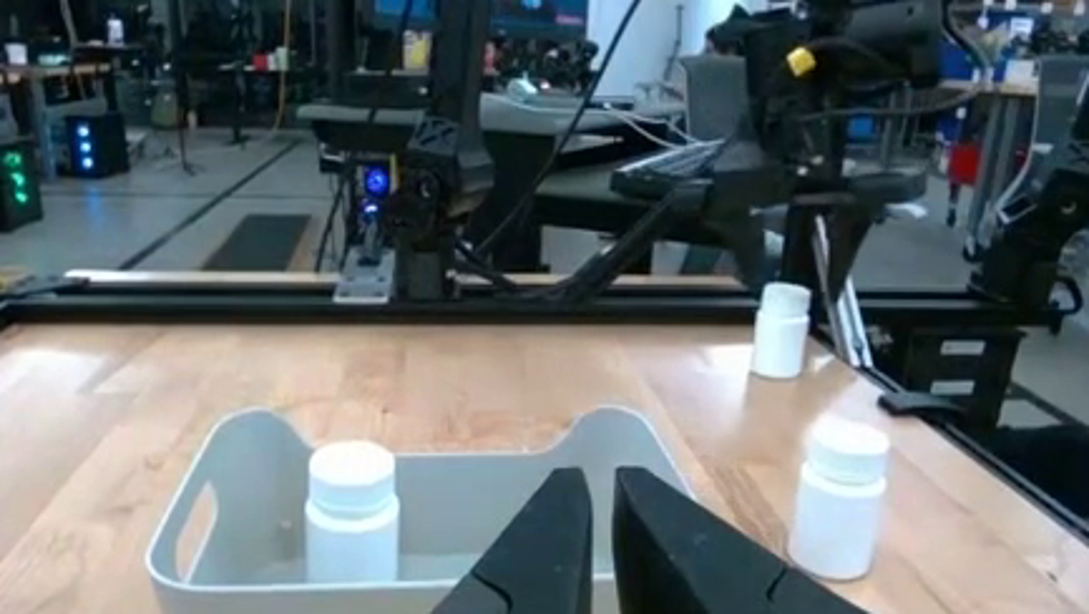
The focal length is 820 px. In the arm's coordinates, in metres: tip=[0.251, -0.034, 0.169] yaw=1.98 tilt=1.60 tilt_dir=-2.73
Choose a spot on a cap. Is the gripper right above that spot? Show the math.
Cap: at (846, 451)
Spot straight below the gripper: below the picture
Offset right in the picture ≈ 0.147 m
Offset up in the picture ≈ 0.254 m
Picture right, in the arm's axes = (cos(yaw), sin(yaw)) = (cos(1.98), sin(1.98)) = (-0.398, 0.917)
Picture up, in the arm's axes = (-sin(yaw), cos(yaw)) = (-0.917, -0.398)
Move = offset right * picture right + offset up * picture up = 0.147 * (-0.398, 0.917) + 0.254 * (-0.917, -0.398) = (-0.291, 0.034) m
Goal = tip + move = (0.251, -0.034) + (-0.291, 0.034) = (-0.040, 0.000) m
Distance to move = sqrt((-0.291)^2 + 0.034^2) = 0.293 m
Lined up (within 0.02 m)? 0.293 >= 0.02, so no
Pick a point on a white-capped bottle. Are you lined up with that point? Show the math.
White-capped bottle: at (833, 507)
Spot straight below the gripper: below the picture
Offset right in the picture ≈ 0.145 m
Offset up in the picture ≈ 0.251 m
Picture right, in the arm's axes = (cos(yaw), sin(yaw)) = (cos(1.98), sin(1.98)) = (-0.398, 0.917)
Picture up, in the arm's axes = (-sin(yaw), cos(yaw)) = (-0.917, -0.398)
Move = offset right * picture right + offset up * picture up = 0.145 * (-0.398, 0.917) + 0.251 * (-0.917, -0.398) = (-0.288, 0.033) m
Goal = tip + move = (0.251, -0.034) + (-0.288, 0.033) = (-0.037, -0.001) m
Distance to move = sqrt((-0.288)^2 + 0.033^2) = 0.290 m
Lined up (within 0.02 m)? 0.290 >= 0.02, so no
